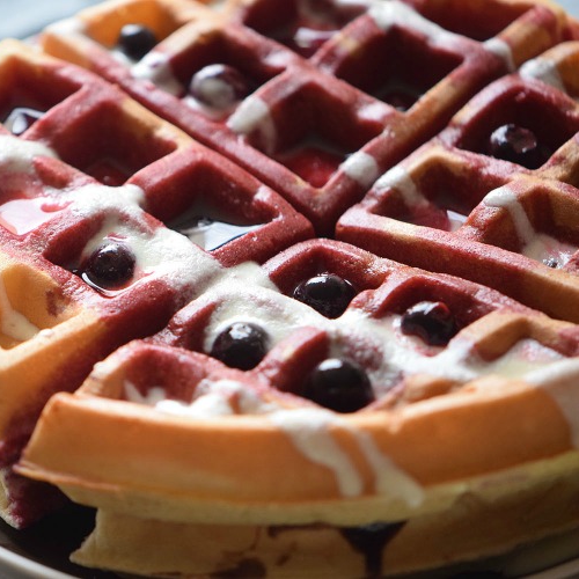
Prompt: Planning a pinch grasp: is the blueberry seen at 338,386 narrower than the 0.9 in finger gap? True or false?
Response: True.

Prompt: What is the distance between the camera and the blueberry seen at 338,386? No need to be exact.
Response: Approx. 12 in.

